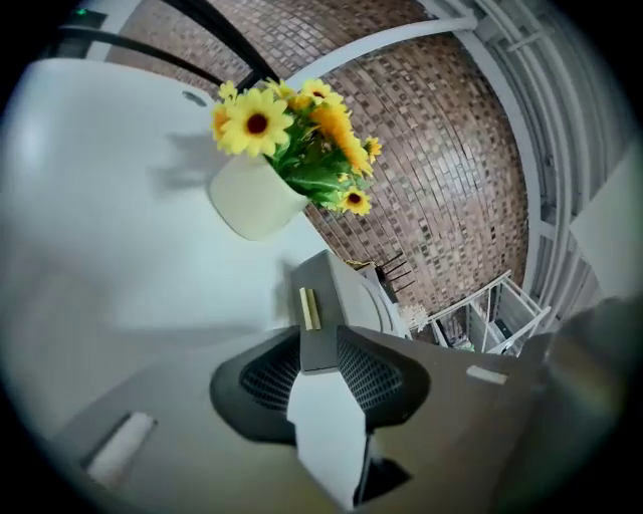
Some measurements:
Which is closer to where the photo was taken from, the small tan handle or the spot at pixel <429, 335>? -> the small tan handle
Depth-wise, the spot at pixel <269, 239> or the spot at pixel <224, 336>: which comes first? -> the spot at pixel <224, 336>
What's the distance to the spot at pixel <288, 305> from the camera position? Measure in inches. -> 6.7 inches
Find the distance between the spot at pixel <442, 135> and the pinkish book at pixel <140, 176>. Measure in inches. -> no pinkish book visible
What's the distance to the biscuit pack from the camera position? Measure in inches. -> no biscuit pack in view
